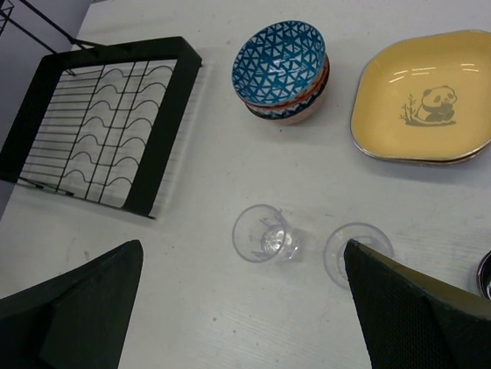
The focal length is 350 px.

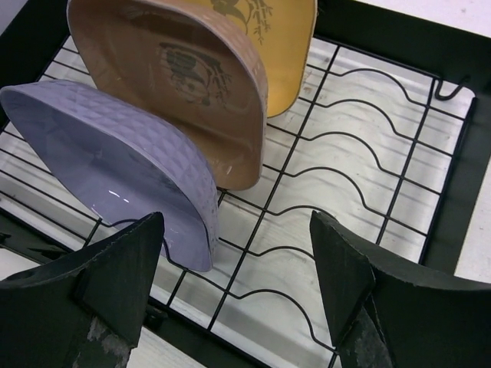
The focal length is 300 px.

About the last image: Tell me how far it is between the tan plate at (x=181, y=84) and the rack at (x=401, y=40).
~18.6 cm
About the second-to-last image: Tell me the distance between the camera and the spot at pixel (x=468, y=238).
~33.8 cm
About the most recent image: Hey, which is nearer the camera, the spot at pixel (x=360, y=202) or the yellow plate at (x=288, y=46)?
the yellow plate at (x=288, y=46)
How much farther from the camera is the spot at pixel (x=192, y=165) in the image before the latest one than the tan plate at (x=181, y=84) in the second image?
30.9 cm
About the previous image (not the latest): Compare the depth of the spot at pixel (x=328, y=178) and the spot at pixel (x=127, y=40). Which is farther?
the spot at pixel (x=127, y=40)
